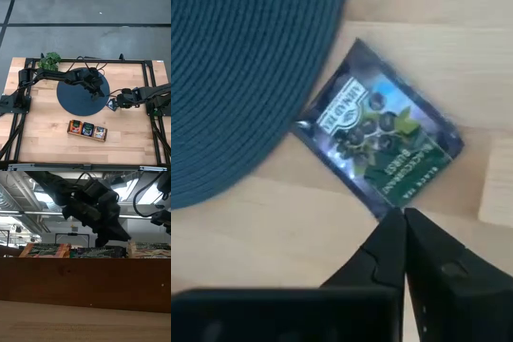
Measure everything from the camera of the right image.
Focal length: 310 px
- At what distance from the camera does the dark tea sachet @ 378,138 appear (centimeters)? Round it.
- About 16 cm.
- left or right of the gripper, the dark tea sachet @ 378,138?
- Left.
